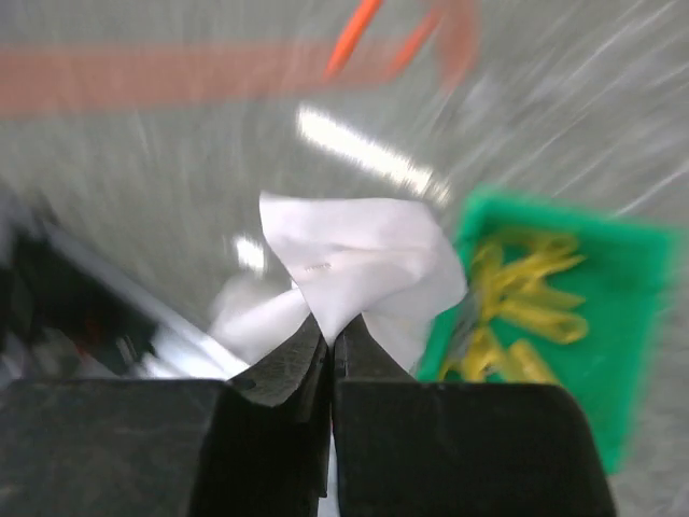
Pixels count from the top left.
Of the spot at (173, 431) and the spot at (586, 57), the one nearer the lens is the spot at (173, 431).
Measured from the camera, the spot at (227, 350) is 367 mm away.
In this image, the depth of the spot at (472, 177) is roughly 322 mm.
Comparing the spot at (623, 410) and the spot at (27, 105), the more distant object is the spot at (27, 105).
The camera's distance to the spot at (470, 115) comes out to 322 mm.
